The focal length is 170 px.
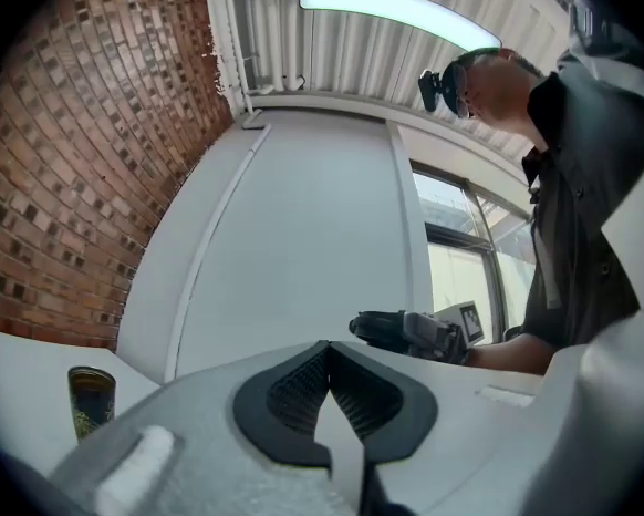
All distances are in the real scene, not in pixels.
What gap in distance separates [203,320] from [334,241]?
610 millimetres

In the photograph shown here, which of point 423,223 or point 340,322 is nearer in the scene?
point 340,322

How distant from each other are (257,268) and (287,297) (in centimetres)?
16.7

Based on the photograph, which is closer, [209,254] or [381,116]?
[209,254]

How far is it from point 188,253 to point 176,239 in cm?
12.3

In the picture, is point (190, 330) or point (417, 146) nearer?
point (190, 330)

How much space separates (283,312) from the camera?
1.885ft

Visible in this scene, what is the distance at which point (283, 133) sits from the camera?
103.2cm

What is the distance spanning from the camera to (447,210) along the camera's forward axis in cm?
122.8

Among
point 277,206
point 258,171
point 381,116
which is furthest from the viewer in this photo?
point 381,116

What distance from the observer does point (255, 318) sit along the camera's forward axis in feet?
1.837

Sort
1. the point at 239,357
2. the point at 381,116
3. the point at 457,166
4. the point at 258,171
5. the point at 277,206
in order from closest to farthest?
the point at 239,357, the point at 277,206, the point at 258,171, the point at 381,116, the point at 457,166

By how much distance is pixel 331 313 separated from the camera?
0.580 meters

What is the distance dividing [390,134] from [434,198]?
2.175ft

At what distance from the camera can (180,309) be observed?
53.4 centimetres

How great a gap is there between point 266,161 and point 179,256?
2.278 feet

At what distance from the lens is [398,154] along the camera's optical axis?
3.085 ft

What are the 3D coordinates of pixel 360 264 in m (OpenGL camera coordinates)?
(0.153, -0.024, -0.661)

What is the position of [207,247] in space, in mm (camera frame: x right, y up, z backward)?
(-501, 48, -656)

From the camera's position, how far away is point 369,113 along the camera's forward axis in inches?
45.23

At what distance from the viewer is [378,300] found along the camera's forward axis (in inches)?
23.77

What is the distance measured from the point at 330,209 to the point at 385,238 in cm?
28.4

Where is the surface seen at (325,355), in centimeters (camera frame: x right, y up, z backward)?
(0.2, -6.2, -9.7)
